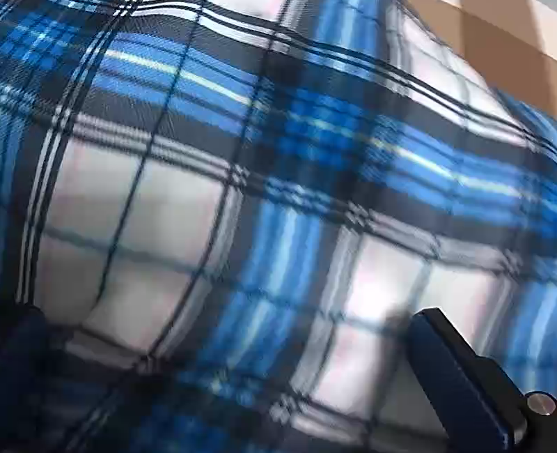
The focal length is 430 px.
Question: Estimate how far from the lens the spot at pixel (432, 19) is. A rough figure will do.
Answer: The depth is 20 centimetres.

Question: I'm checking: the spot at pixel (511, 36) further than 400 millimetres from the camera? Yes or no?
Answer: no

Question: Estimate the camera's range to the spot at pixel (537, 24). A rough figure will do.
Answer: It's about 23 centimetres away.

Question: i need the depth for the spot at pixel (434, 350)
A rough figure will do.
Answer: It's about 10 centimetres away.

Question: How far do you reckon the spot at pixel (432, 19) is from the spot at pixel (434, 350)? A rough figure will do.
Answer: Roughly 18 centimetres.

